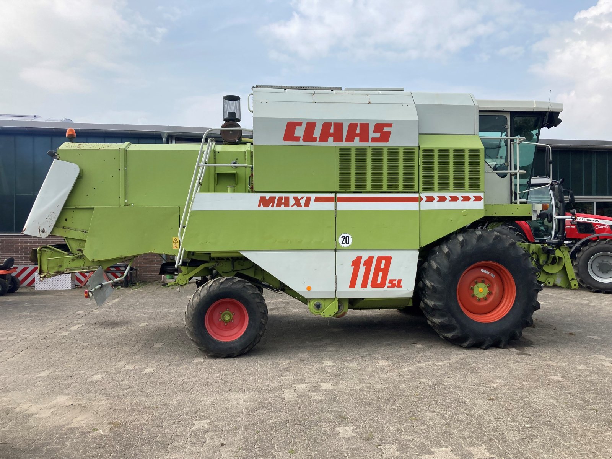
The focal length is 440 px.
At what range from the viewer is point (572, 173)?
15922 millimetres

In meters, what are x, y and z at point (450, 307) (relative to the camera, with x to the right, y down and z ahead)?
(1.86, 1.01, 5.72)

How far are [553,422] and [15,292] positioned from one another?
1302 cm

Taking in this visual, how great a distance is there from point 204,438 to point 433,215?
385 centimetres

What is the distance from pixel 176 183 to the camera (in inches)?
243

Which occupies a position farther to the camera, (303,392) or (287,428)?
(303,392)

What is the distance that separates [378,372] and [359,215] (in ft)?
6.37

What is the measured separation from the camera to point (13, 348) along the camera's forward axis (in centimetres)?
627

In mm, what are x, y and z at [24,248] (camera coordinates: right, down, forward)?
(-8370, 575, 13164)

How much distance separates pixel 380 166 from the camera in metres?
5.78

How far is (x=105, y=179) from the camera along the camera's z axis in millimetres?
6070

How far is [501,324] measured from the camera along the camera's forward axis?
230 inches

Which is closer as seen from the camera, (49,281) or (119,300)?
(119,300)

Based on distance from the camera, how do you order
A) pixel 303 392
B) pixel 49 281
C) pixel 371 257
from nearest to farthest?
pixel 303 392 < pixel 371 257 < pixel 49 281

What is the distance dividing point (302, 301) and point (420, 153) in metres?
2.52

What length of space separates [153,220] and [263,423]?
3.13 metres

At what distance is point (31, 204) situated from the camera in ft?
42.9

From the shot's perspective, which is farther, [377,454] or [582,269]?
[582,269]

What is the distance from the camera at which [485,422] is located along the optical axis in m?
3.80

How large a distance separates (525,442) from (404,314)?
14.9 feet

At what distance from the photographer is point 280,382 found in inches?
188

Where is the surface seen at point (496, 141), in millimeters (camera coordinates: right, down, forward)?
(2806, -1292, 6512)

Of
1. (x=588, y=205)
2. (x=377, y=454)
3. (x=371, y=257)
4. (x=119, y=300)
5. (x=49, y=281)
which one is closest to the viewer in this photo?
(x=377, y=454)
